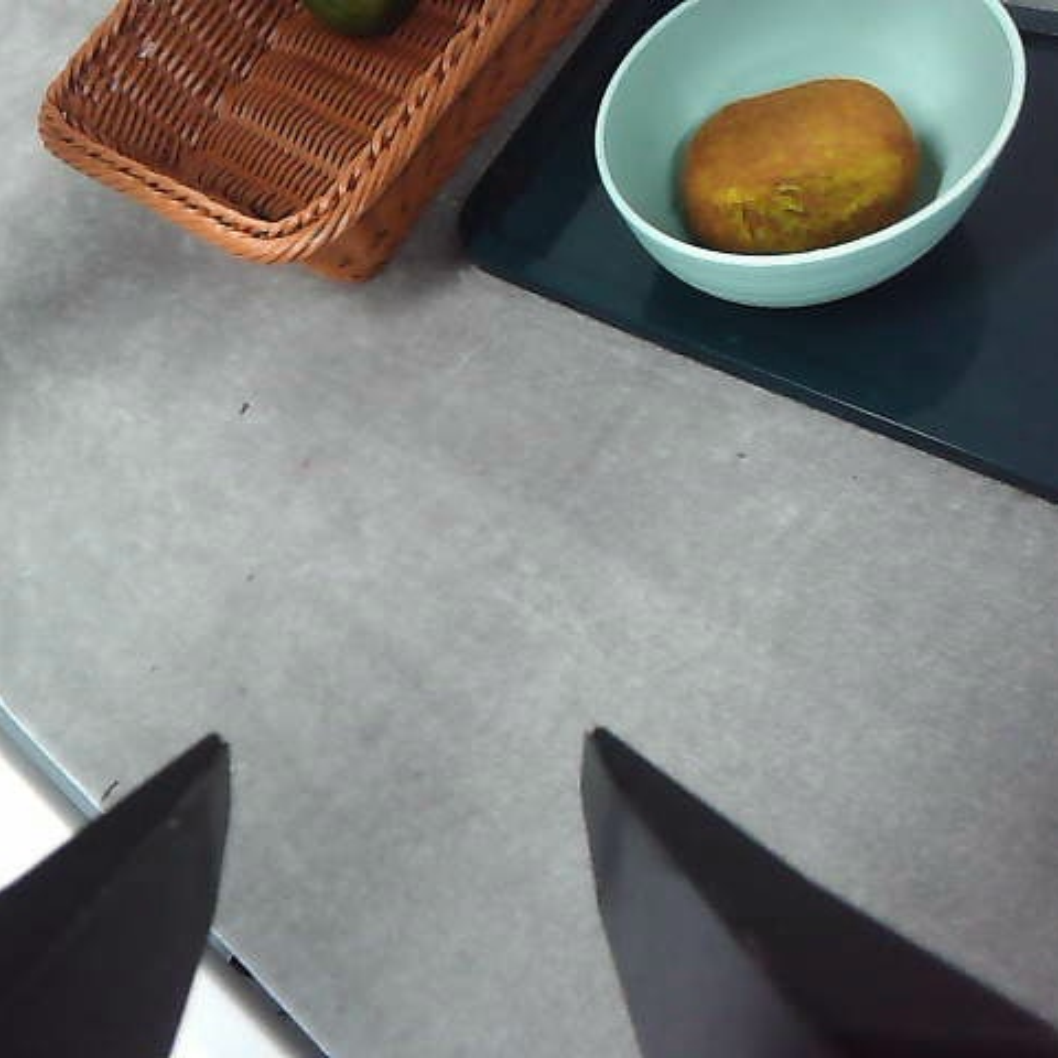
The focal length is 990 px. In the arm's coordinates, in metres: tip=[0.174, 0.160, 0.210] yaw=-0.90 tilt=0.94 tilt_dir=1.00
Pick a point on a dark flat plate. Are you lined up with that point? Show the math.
Dark flat plate: pixel (979, 355)
Where the gripper would land if lowered vertically: (674, 937)
Error right in the picture: about 0.113 m
Error up in the picture: about 0.160 m
Picture right, in the arm's axes = (cos(yaw), sin(yaw)) = (cos(-0.90), sin(-0.90)) = (0.622, -0.783)
Picture up, in the arm's axes = (-sin(yaw), cos(yaw)) = (0.783, 0.622)
Move = error right * picture right + error up * picture up = 0.113 * (0.622, -0.783) + 0.160 * (0.783, 0.622) = (0.196, 0.011) m
Goal = tip + move = (0.174, 0.160) + (0.196, 0.011) = (0.370, 0.171) m
Length of the move = sqrt(0.196^2 + 0.011^2) = 0.196 m
Lined up (within 0.02 m)? 0.196 >= 0.02, so no
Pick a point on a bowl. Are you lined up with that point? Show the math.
Bowl: pixel (649, 100)
Where the gripper would land if lowered vertically: (674, 937)
Error right in the picture: about 0.034 m (measured parallel to the ground, though from here the point appears left of the landing spot)
Error up in the picture: about 0.253 m
Picture right, in the arm's axes = (cos(yaw), sin(yaw)) = (cos(-0.90), sin(-0.90)) = (0.622, -0.783)
Picture up, in the arm's axes = (-sin(yaw), cos(yaw)) = (0.783, 0.622)
Move = error right * picture right + error up * picture up = 0.034 * (0.622, -0.783) + 0.253 * (0.783, 0.622) = (0.219, 0.131) m
Goal = tip + move = (0.174, 0.160) + (0.219, 0.131) = (0.393, 0.291) m
Length of the move = sqrt(0.219^2 + 0.131^2) = 0.255 m
Lined up (within 0.02 m)? 0.255 >= 0.02, so no
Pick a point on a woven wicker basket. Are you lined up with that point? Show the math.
Woven wicker basket: pixel (276, 133)
Where the gripper would land if lowered vertically: (674, 937)
Error right in the picture: about -0.131 m
Error up in the picture: about 0.342 m
Picture right, in the arm's axes = (cos(yaw), sin(yaw)) = (cos(-0.90), sin(-0.90)) = (0.622, -0.783)
Picture up, in the arm's axes = (-sin(yaw), cos(yaw)) = (0.783, 0.622)
Move = error right * picture right + error up * picture up = -0.131 * (0.622, -0.783) + 0.342 * (0.783, 0.622) = (0.186, 0.315) m
Goal = tip + move = (0.174, 0.160) + (0.186, 0.315) = (0.360, 0.475) m
Length of the move = sqrt(0.186^2 + 0.315^2) = 0.366 m
Lined up (within 0.02 m)? 0.366 >= 0.02, so no
